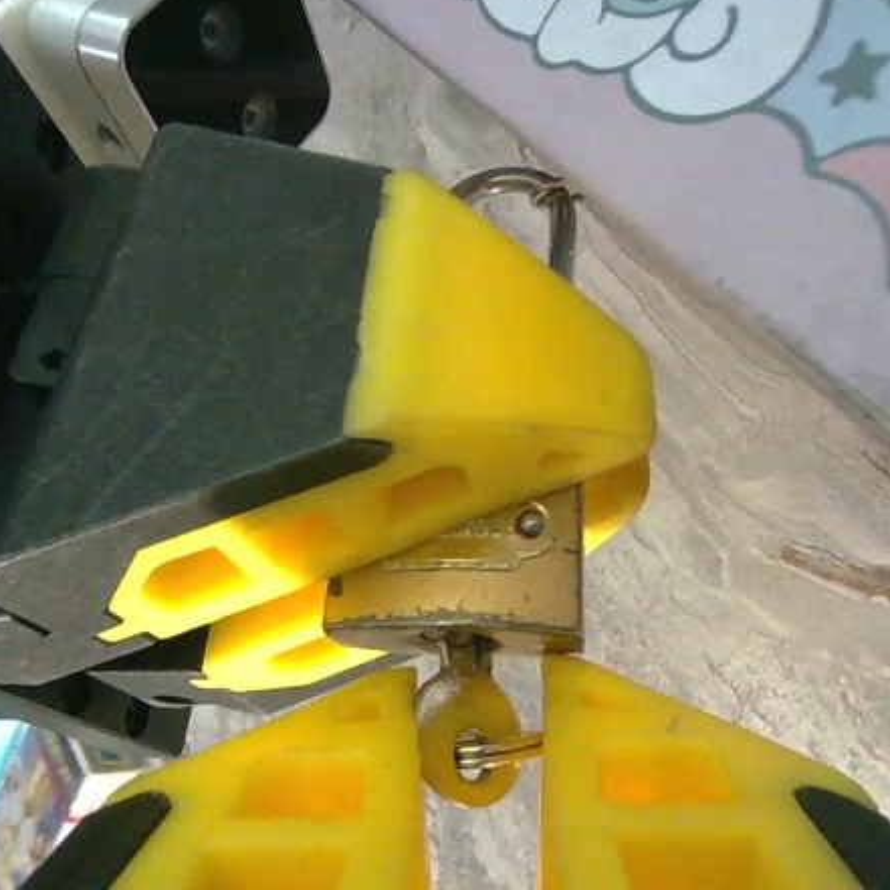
In pixel coordinates with the origin at the top-left and y increasing downward, which has the larger y value: the brass padlock near (463, 572) or the key near (471, 733)?
(a) the key
(b) the brass padlock
=> (a) the key
Reading the photo as a north-up map, which of the brass padlock near (463, 572) or the key near (471, 733) would you reach first when walking in from its southern edge?
(a) the key
(b) the brass padlock
=> (a) the key
